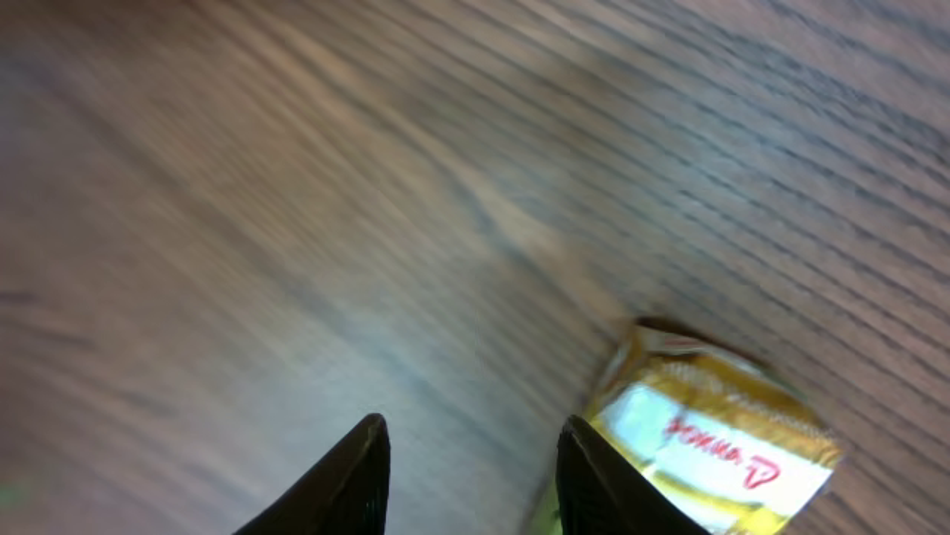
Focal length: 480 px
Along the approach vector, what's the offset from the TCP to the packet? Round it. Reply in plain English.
Around 1in to go.
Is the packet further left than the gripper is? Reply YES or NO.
NO.
